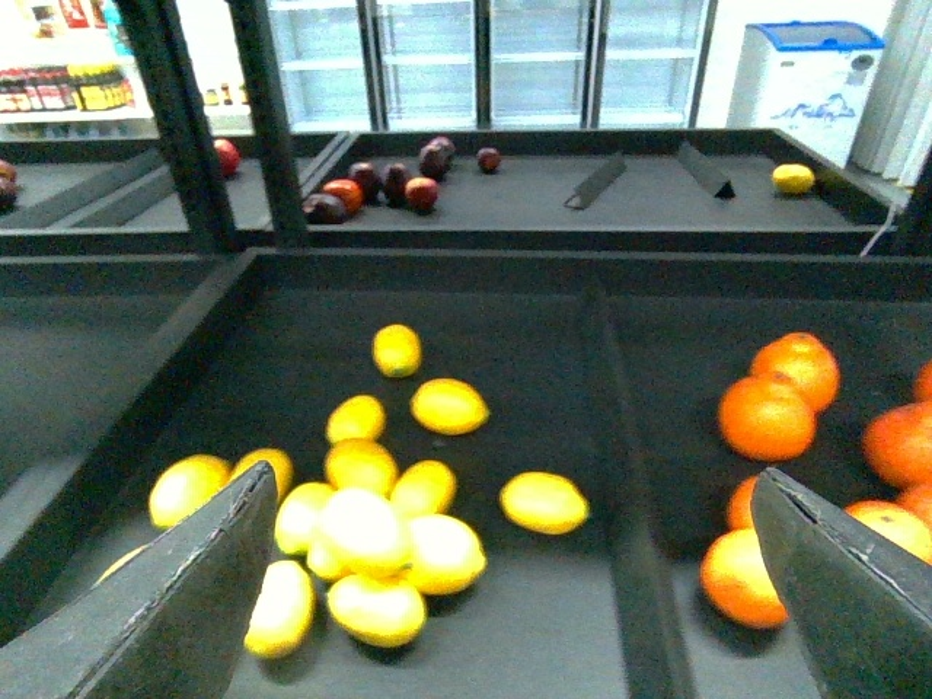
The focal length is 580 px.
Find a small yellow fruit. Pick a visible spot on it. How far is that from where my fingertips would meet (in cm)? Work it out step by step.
Where the fingertips would meet: pixel (512, 486), depth ≈ 10.0 cm
Small yellow fruit: pixel (447, 407), depth ≈ 68.1 cm
Forward = object depth − fingertip depth = 68.1 − 10.0 = 58.1 cm
Right of the fingertips ≈ -3.0 cm
Down from the fingertips ≈ 3.7 cm
Total distance = √(forward² + right² + down²) = √(58.1² + (-3.0)² + 3.7²) = 58.3 cm
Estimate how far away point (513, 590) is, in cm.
51.6
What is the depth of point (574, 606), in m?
0.502
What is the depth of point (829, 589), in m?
0.082
